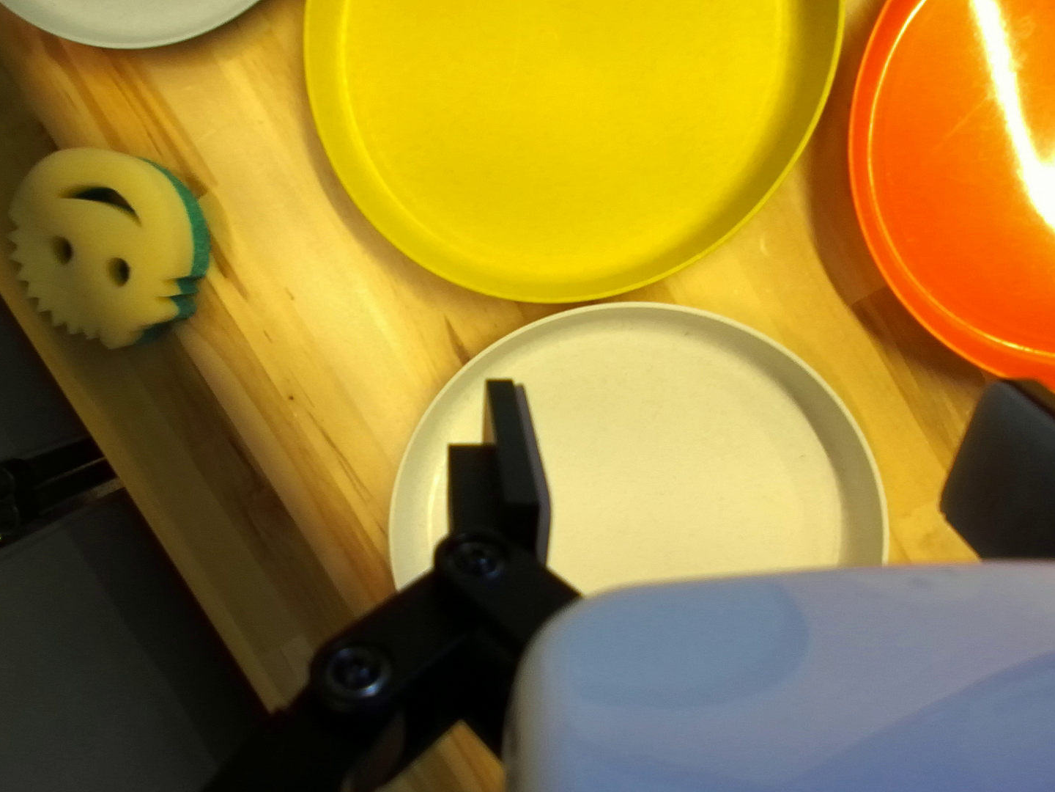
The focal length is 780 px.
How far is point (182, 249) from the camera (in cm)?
41.3
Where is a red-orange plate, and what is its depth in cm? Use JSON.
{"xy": [987, 138], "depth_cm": 36.2}
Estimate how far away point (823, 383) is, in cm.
37.6
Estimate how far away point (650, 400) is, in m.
0.410
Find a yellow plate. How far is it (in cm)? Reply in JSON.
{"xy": [563, 136], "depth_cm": 39.4}
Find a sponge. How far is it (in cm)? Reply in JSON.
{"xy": [108, 237], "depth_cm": 41.1}
